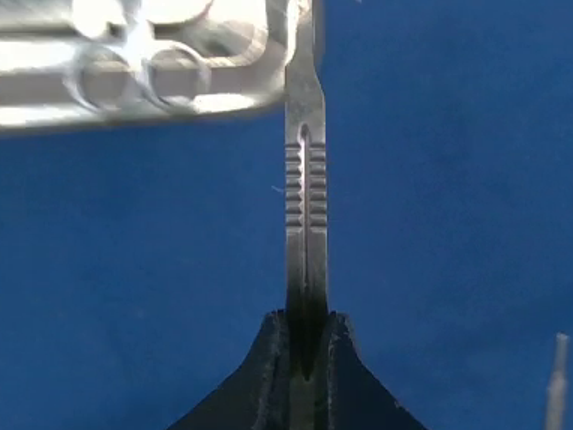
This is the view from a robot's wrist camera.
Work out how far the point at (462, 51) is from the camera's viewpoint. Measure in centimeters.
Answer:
27.0 centimeters or so.
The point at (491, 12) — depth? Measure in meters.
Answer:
Roughly 0.269 meters.
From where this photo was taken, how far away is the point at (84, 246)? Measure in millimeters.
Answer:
The point at (84, 246) sits about 253 millimeters away.
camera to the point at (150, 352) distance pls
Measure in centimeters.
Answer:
It's roughly 26.7 centimeters from the lens.
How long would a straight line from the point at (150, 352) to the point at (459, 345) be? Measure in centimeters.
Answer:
It comes to 15.6 centimeters.
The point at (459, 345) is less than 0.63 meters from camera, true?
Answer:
Yes.
